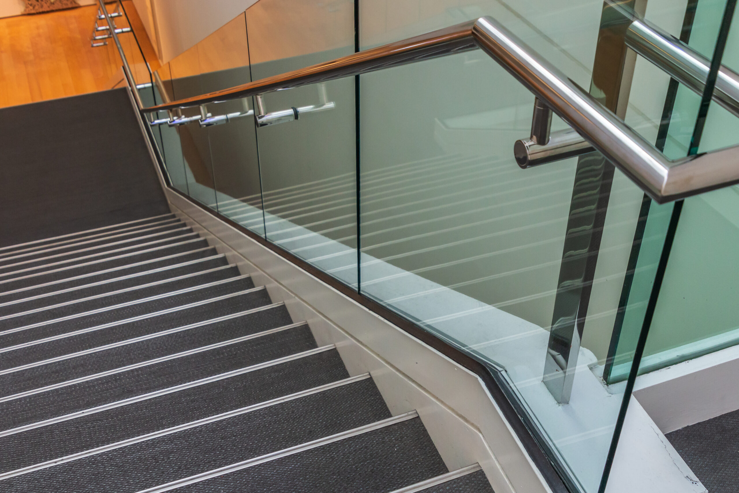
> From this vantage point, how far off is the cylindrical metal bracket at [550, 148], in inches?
49.5in
